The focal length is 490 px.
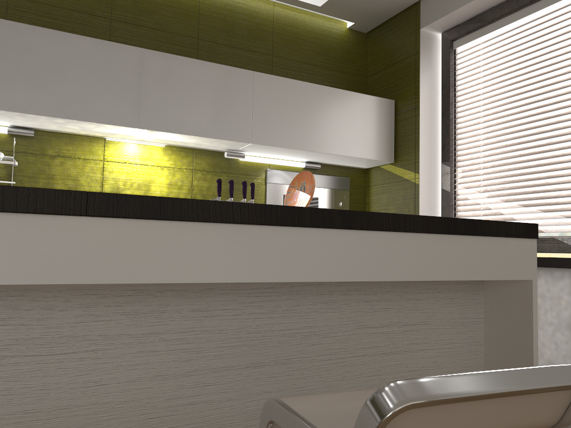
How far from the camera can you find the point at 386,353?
5.41 ft

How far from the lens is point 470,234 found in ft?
5.14

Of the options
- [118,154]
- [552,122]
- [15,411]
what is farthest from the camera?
[118,154]

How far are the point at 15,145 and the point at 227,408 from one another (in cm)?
197

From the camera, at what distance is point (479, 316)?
1863 millimetres

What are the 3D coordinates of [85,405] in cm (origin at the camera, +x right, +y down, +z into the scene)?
(-49, 47, 121)

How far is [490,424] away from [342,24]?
11.0ft

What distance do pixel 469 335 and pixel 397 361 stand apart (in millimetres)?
350

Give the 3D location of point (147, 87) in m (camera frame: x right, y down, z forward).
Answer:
(-0.73, -0.66, 2.60)

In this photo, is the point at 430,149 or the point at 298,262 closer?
the point at 298,262

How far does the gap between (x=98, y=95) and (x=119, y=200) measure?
1.63 metres

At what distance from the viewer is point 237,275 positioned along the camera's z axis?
47.2 inches

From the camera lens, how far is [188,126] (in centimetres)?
270

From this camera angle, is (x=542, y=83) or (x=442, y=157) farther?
(x=542, y=83)

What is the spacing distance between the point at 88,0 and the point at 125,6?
205 millimetres

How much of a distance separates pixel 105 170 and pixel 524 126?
33.9 feet

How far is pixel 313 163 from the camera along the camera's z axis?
3.41 metres

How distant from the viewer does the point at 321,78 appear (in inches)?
138

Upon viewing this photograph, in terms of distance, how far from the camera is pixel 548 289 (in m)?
2.34

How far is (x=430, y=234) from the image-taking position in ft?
4.91

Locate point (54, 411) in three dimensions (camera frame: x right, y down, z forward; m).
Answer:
(-0.55, 0.47, 1.18)

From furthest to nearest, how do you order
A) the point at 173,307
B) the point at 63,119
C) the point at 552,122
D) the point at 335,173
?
the point at 335,173
the point at 552,122
the point at 63,119
the point at 173,307

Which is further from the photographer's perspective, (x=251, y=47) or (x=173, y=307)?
(x=251, y=47)
